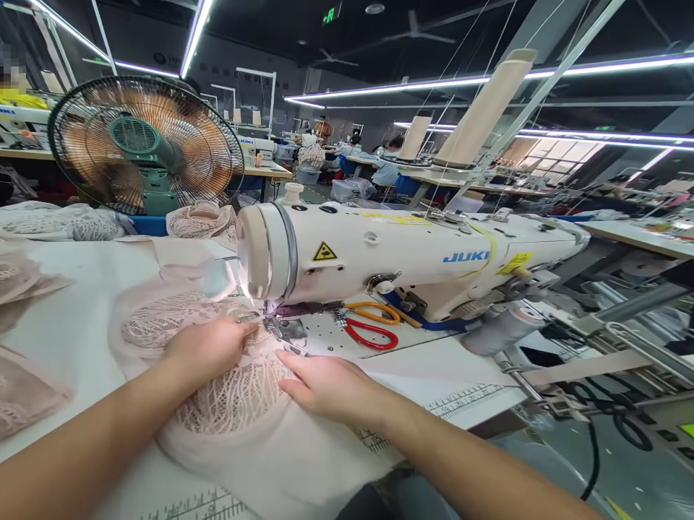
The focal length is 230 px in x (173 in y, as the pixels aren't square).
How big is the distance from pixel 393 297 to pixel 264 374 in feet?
0.925

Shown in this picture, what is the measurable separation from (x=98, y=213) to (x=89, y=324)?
424 mm

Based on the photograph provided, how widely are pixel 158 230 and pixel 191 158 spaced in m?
0.317

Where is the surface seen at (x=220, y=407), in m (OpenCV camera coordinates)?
(-0.126, 0.195, 0.206)

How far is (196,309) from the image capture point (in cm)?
28.8

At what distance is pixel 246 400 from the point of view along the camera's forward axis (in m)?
0.219

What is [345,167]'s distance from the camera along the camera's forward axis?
378.7 cm

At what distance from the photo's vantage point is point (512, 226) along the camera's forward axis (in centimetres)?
35.0

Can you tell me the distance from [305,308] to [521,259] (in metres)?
0.278

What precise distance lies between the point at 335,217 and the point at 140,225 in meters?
0.645

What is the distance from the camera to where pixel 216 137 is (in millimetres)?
667

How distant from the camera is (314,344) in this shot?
0.327 m

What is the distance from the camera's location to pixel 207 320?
11.04 inches

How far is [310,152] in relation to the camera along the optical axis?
388.4 cm

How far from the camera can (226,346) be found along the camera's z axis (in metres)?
0.220

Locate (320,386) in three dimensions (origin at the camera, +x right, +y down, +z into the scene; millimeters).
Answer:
(-27, 159, 215)

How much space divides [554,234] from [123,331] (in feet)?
1.936

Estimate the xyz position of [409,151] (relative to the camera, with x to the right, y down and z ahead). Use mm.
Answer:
(123, -299, 509)
